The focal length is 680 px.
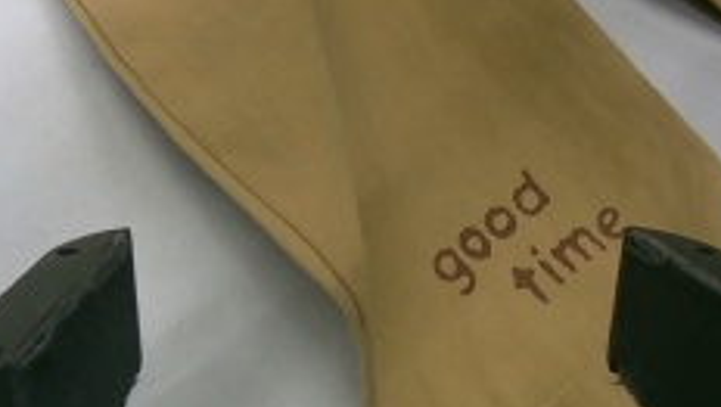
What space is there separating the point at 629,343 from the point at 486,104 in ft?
0.38

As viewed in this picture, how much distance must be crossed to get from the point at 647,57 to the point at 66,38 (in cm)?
18.2

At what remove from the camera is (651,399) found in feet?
0.29

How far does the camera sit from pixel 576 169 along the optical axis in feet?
0.65

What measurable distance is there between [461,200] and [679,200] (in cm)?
7.0

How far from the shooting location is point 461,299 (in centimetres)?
17.0

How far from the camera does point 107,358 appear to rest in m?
0.08

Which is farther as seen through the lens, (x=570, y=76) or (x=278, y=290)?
(x=570, y=76)

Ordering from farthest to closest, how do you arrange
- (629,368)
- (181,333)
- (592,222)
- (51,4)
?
(592,222) > (51,4) > (181,333) > (629,368)

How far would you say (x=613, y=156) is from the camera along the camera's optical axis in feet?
0.67

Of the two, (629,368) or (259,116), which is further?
(259,116)

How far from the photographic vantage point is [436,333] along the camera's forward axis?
16.3 centimetres

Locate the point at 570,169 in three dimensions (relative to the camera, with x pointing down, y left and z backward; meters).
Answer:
(-0.010, -0.060, -0.198)

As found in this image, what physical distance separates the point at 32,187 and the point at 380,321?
8.5 cm

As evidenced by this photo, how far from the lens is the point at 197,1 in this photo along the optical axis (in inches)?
6.68

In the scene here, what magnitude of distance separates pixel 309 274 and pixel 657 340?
0.09m

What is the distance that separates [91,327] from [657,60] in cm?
21.3

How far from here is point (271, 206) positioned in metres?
0.15

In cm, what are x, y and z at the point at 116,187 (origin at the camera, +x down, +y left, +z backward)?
(-0.4, 5.7, -15.4)

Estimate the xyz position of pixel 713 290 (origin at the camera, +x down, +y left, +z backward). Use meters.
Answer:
(0.010, -0.041, -0.080)

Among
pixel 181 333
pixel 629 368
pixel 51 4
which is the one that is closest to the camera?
pixel 629 368

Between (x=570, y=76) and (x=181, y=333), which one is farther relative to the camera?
(x=570, y=76)

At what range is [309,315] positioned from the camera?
156 millimetres
